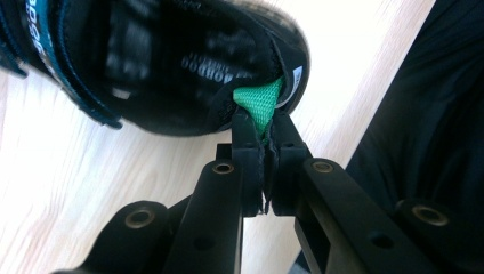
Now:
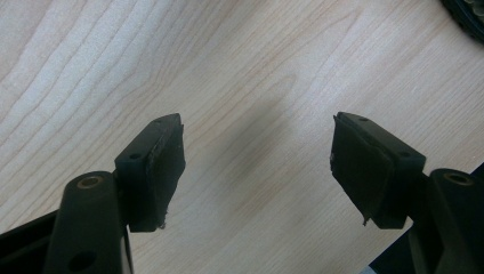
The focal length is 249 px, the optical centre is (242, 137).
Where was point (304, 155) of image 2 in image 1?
hidden
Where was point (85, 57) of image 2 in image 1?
out of view
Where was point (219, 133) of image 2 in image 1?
hidden
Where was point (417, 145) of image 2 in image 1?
hidden
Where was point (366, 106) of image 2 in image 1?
hidden
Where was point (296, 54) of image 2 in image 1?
[149, 158]
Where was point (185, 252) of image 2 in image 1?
out of view
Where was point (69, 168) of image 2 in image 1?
out of view
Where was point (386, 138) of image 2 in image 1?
on the gripper
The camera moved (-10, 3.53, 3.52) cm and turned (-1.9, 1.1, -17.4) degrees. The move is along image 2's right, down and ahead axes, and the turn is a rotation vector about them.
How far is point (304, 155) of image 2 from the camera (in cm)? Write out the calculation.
Match in image 1: hidden, so can't triangulate
Depth by eye ≈ 15.1 cm
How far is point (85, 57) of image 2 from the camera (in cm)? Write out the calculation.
Match in image 1: out of view, so can't triangulate
Depth by eye ≈ 13.4 cm
